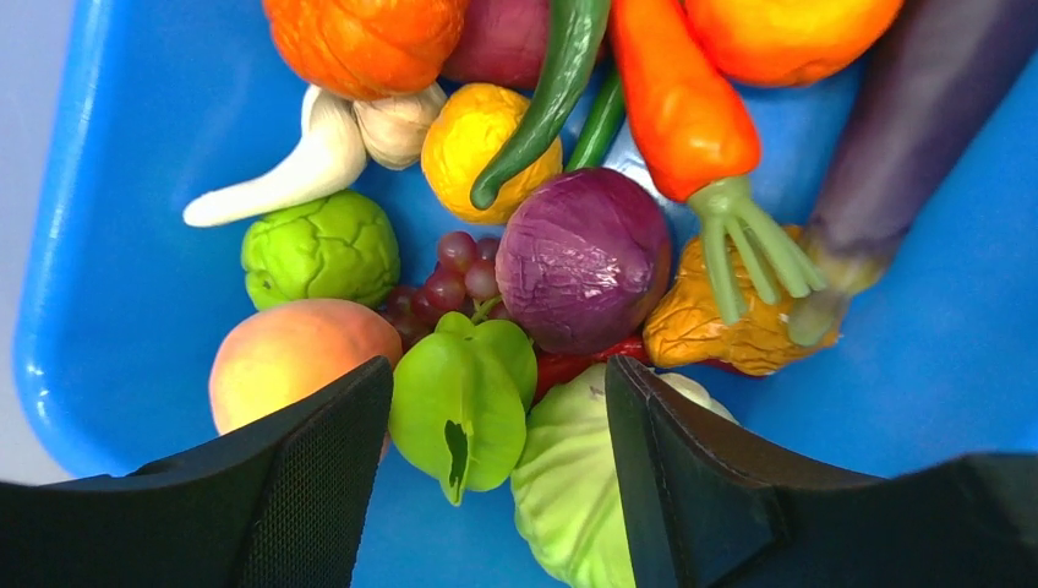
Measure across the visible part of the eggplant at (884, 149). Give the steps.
Physical size ≈ 3.7 cm
Opposite edges: (847, 123), (937, 186)
Size in the image = sqrt((937 - 847)^2 + (186 - 123)^2) = 110 px
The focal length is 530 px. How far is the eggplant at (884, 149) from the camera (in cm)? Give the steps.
Distance from the camera = focal length * physical size / size in the image = 530 * 3.7 / 110 = 17.8 cm
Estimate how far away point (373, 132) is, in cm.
23.0
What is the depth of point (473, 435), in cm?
19.0
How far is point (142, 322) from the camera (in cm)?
22.1
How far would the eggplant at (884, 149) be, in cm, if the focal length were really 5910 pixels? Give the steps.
Distance from the camera = focal length * physical size / size in the image = 5910 * 3.7 / 110 = 198.8 cm
